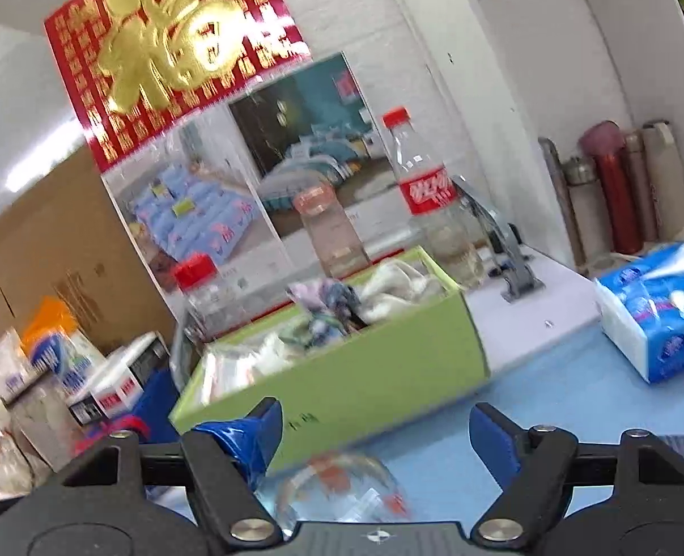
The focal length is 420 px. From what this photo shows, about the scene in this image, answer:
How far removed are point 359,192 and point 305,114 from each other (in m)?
0.140

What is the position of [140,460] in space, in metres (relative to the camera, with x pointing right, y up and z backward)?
(-0.043, -0.037, -0.075)

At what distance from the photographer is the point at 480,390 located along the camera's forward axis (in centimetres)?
34.9

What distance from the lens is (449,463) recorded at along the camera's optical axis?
29.4 cm

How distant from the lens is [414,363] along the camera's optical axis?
0.324 meters

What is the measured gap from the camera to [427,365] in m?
0.325

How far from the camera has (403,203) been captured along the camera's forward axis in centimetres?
62.3

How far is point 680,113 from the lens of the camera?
1.506 feet

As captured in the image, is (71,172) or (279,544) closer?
(279,544)

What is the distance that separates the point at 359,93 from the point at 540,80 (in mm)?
299

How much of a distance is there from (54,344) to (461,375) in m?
0.624

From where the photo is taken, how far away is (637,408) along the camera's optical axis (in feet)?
0.792

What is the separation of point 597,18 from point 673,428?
681 millimetres

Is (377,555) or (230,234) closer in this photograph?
(377,555)

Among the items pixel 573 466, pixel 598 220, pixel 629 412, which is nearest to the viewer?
pixel 573 466

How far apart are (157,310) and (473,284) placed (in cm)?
48.6

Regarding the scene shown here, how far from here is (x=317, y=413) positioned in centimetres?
33.9

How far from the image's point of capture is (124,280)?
62.7cm

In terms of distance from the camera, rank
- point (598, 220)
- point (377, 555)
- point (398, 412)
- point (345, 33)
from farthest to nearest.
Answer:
point (598, 220), point (345, 33), point (398, 412), point (377, 555)

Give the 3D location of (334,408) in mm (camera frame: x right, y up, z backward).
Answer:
(-8, -107, -338)

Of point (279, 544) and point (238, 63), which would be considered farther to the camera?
point (238, 63)

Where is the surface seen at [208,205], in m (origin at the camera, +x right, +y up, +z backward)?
(-0.198, 0.108, -0.597)

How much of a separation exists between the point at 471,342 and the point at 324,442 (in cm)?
15.3
